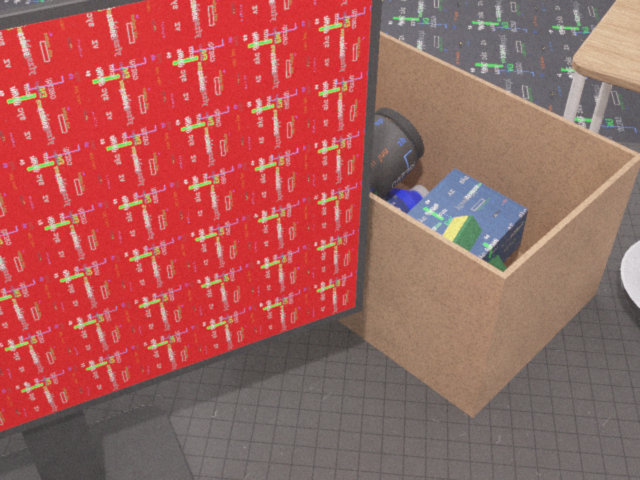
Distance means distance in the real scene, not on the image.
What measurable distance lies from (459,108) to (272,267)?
433 millimetres

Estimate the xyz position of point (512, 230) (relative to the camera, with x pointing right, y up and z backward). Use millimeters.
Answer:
(223, 11, -970)

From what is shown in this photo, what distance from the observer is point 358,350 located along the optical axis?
99.0cm

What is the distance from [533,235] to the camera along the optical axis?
1.076 metres

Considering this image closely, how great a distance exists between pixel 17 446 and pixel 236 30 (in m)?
0.553

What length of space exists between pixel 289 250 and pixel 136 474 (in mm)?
308

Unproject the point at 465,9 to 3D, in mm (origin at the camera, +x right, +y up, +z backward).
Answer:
(534, 846, -3076)

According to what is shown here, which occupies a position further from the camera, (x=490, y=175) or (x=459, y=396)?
(x=490, y=175)

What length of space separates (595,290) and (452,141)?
0.261m

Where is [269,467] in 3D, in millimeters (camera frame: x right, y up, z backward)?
(-53, -238, -875)

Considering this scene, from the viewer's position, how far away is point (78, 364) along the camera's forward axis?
2.316 feet

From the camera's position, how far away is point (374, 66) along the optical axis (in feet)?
2.102

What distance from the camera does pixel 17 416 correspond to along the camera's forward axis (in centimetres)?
71.4

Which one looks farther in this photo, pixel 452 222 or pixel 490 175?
pixel 490 175

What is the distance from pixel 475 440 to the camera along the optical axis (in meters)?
0.901

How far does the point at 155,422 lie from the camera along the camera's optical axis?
35.53 inches

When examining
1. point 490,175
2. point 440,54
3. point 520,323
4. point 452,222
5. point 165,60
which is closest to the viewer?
point 165,60

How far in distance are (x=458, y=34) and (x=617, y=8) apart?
0.860m

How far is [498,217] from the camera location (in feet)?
3.184

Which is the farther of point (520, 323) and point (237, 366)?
point (237, 366)

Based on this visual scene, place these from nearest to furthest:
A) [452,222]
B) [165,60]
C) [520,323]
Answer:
[165,60], [520,323], [452,222]

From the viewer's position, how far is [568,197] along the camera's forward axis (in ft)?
3.292

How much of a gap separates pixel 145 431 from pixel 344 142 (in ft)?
1.352
